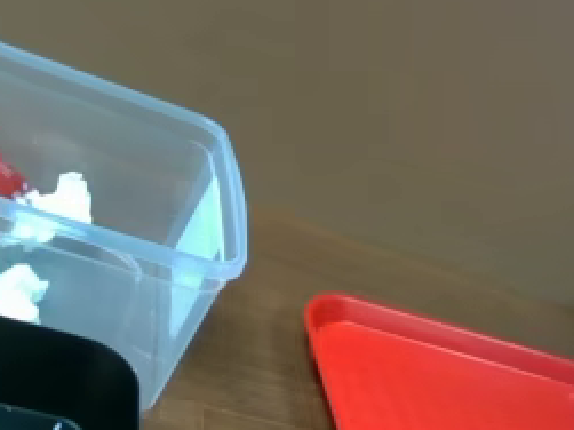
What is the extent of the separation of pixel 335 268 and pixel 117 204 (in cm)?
19.6

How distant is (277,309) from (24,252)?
235 mm

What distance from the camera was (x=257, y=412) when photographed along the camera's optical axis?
39.5 centimetres

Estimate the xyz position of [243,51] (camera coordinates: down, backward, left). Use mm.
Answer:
(-124, -576, 35)

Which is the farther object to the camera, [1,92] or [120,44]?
[120,44]

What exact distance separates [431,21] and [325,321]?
9.70 inches

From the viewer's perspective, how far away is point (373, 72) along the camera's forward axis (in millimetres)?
597

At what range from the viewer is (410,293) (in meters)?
0.614

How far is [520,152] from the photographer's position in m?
0.650

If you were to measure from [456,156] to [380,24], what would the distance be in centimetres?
13.4

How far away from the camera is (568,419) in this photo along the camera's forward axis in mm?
534

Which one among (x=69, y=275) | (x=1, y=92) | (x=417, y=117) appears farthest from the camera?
(x=417, y=117)

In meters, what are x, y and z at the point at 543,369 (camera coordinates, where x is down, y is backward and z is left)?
(0.118, -0.576, -0.194)

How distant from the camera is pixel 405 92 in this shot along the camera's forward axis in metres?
0.609

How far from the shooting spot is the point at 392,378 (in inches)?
18.91

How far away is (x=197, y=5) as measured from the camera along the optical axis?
1.819 ft

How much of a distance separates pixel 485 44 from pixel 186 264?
0.386m

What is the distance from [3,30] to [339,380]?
0.351m

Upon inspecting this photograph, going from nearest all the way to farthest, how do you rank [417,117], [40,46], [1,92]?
[1,92] → [40,46] → [417,117]

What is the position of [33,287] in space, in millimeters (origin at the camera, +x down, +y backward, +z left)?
(30, -304, 107)

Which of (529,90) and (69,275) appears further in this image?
(529,90)

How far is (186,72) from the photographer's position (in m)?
0.576
